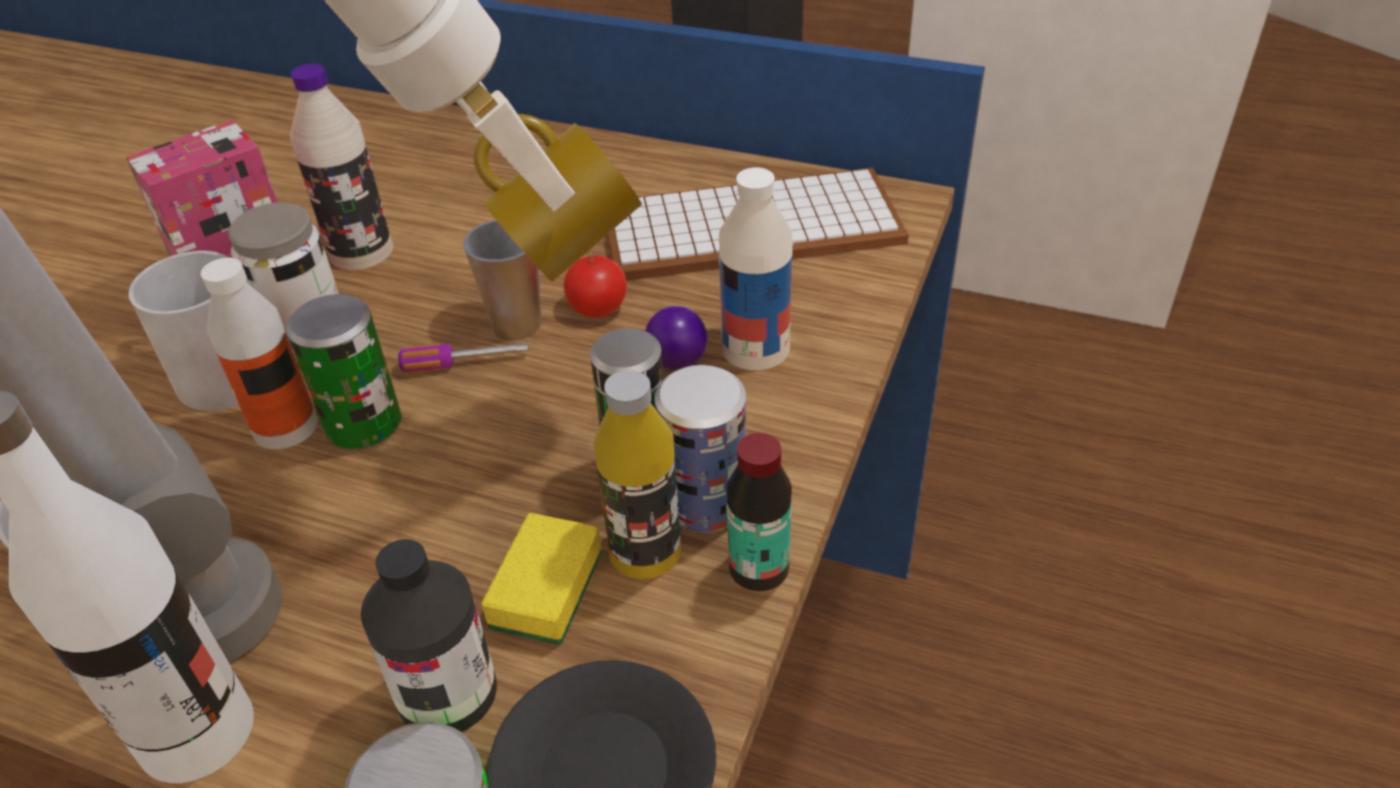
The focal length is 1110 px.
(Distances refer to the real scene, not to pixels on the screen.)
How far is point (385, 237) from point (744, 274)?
1.379ft

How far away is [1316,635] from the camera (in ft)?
5.22

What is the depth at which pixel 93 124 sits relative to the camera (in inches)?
54.16

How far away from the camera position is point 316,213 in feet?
3.60

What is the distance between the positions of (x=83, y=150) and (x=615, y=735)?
1046mm

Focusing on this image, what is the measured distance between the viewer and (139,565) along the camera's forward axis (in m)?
0.62

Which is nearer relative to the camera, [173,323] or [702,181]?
[173,323]

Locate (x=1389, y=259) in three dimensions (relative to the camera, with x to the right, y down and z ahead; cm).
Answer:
(138.8, -27.1, 222.7)

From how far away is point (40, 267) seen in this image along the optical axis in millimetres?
607

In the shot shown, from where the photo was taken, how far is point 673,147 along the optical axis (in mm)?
1286

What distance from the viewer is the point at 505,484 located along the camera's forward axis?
0.91 meters

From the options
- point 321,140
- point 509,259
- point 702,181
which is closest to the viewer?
point 509,259

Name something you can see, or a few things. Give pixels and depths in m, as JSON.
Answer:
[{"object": "mug", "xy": [574, 216], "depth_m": 0.775}, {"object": "bottle", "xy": [257, 358], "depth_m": 0.881}]

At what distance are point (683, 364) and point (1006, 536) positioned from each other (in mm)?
947

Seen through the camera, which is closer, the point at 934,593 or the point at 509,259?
the point at 509,259

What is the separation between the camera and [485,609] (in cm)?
78.5

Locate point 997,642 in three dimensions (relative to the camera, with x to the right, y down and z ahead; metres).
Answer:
(0.431, 0.360, 1.602)

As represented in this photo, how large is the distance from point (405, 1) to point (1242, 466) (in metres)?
1.64
